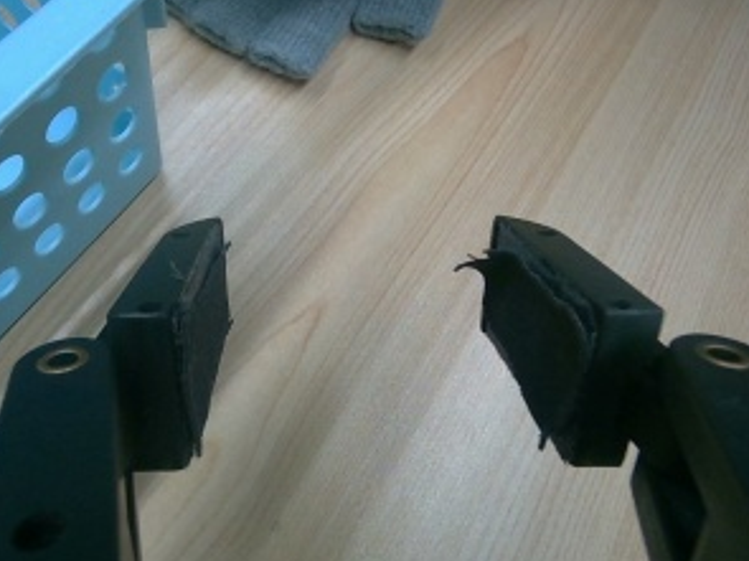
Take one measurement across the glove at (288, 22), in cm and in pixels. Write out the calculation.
Real size ≈ 8.9 cm
Opposite edges: (186, 22), (432, 22)
Apparent size = 432 − 186 = 246 px
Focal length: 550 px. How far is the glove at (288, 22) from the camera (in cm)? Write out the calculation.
Depth = focal length × real size ÷ apparent size = 550 × 8.9 ÷ 246 = 19.9 cm
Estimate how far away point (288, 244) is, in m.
0.170
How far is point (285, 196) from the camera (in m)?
0.177
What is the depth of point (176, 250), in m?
0.095
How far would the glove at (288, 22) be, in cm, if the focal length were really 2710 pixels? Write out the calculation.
Depth = focal length × real size ÷ apparent size = 2710 × 8.9 ÷ 246 = 98.0 cm
